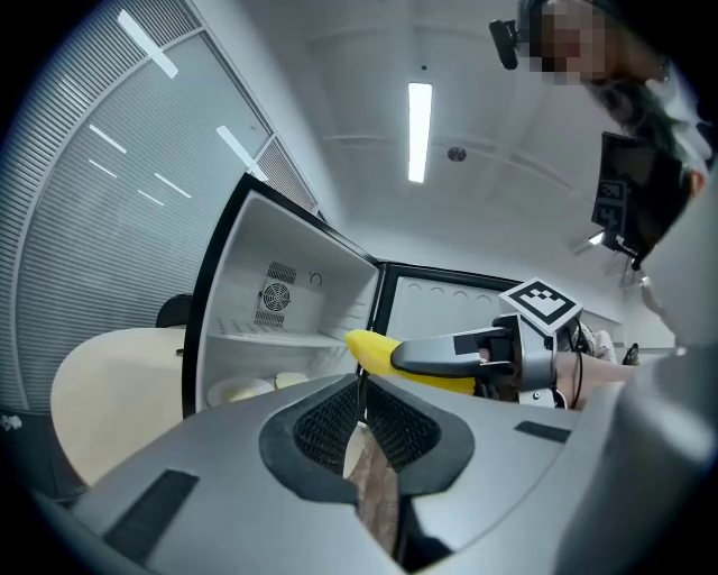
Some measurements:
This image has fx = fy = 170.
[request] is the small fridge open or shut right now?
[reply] The fridge is open.
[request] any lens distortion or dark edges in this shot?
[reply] Yes, it's a fisheye view with strong curvature and dark corners.
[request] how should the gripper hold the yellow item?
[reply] Gently, with a light but steady grip.
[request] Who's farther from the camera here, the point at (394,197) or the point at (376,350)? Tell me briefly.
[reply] The point at (394,197) is the more distant one.
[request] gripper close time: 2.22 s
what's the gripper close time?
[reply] 2.22 s
